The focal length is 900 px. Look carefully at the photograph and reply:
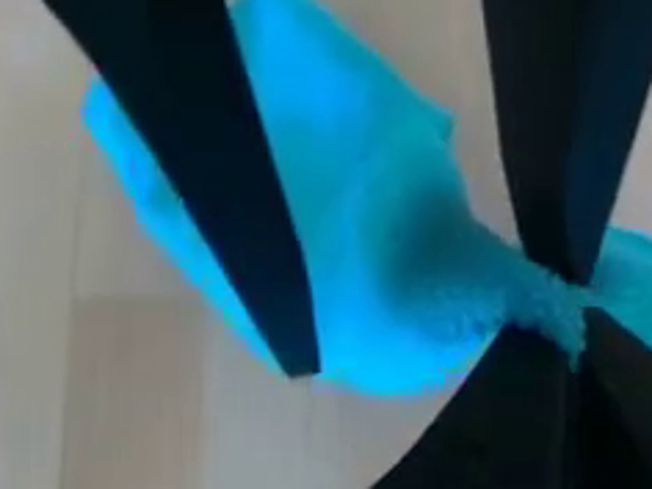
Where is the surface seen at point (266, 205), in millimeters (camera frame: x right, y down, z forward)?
(-6, -4, 93)

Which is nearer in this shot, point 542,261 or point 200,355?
point 542,261

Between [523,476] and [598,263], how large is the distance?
52mm

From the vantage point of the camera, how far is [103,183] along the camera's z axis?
33.6 cm

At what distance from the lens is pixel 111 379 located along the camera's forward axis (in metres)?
0.323

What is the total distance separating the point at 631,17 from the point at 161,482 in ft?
0.849

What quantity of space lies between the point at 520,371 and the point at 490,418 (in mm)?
11

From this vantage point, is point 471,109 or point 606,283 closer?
point 606,283

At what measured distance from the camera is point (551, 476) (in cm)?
6.6

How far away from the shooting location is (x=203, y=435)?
1.031 ft

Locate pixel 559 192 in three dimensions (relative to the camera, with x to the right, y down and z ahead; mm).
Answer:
(27, -6, 101)

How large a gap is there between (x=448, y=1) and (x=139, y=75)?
259mm

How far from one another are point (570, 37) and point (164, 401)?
0.820 ft

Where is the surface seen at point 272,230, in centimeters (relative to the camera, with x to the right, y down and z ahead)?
(-0.5, -0.2, 9.5)

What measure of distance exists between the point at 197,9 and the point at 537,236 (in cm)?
4.8

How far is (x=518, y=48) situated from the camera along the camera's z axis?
10.3 centimetres

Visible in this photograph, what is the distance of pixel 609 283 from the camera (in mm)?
112

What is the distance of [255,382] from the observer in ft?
1.029

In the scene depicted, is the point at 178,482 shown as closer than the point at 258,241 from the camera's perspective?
No

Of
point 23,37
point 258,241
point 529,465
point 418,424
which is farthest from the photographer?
point 23,37

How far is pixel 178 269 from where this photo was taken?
12.82 inches

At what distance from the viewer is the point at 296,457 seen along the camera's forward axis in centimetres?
30.7

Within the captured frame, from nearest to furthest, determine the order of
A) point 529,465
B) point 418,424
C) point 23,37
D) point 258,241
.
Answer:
1. point 529,465
2. point 258,241
3. point 418,424
4. point 23,37
